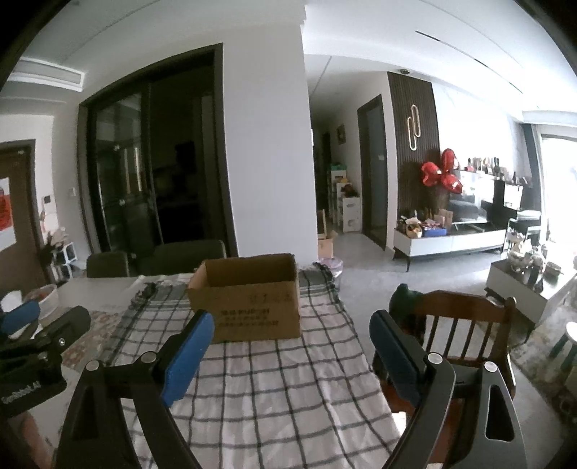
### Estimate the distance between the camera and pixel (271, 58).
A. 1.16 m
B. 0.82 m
A

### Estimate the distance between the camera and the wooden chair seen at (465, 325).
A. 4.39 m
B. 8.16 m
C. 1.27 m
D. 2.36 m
C

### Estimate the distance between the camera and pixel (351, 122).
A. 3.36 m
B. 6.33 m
A

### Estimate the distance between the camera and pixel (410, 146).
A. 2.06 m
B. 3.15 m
A

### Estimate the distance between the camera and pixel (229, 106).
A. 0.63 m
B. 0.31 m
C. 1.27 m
C

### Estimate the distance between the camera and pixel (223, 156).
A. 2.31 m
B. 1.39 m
B

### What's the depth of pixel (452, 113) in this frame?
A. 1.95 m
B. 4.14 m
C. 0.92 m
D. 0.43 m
A

